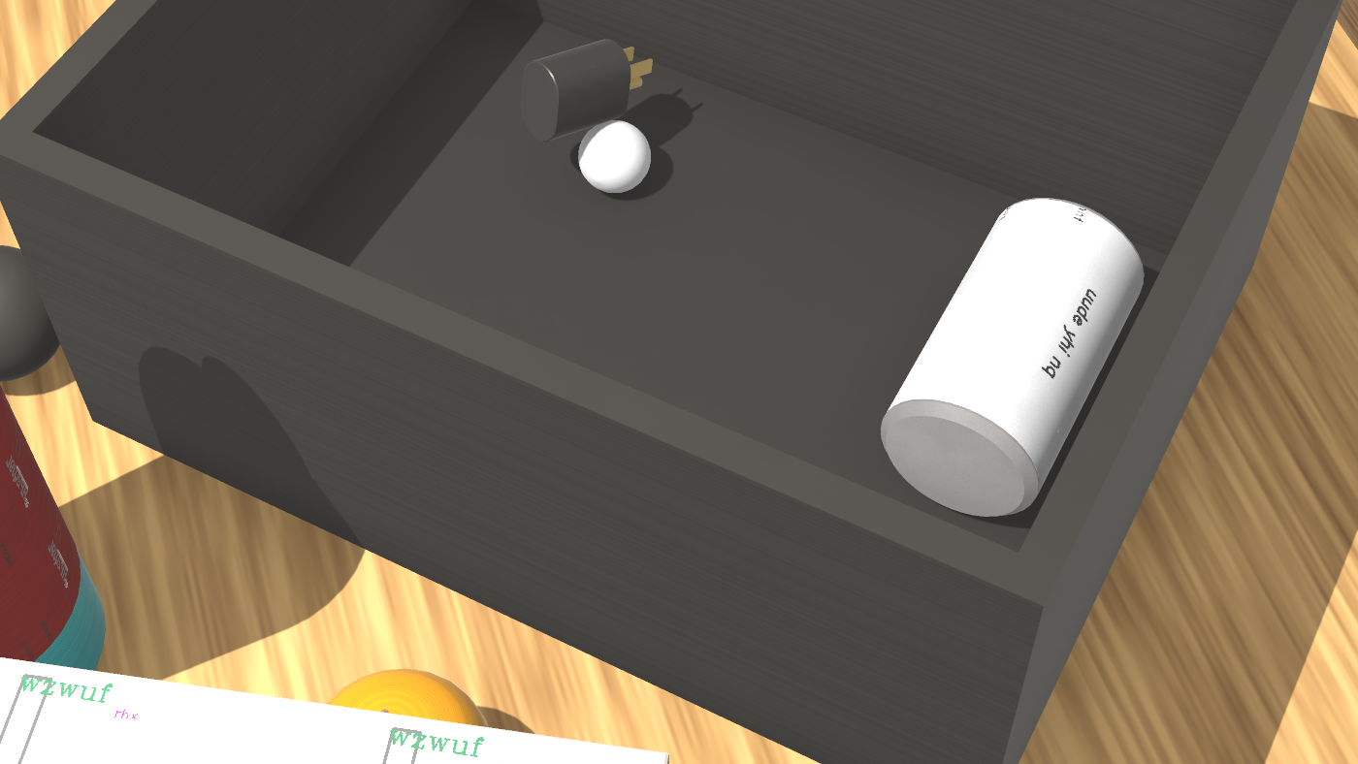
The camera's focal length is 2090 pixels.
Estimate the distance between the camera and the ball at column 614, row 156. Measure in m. ~0.909 m.
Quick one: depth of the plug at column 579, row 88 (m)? ~0.889 m.
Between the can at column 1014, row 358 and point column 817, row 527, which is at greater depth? The can at column 1014, row 358.
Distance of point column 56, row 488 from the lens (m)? ~0.848 m.
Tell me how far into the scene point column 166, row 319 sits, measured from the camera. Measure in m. ~0.761 m.
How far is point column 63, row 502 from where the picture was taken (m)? ~0.844 m.
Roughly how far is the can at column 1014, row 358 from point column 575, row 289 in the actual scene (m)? ~0.205 m.
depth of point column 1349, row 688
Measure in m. ~0.789 m.
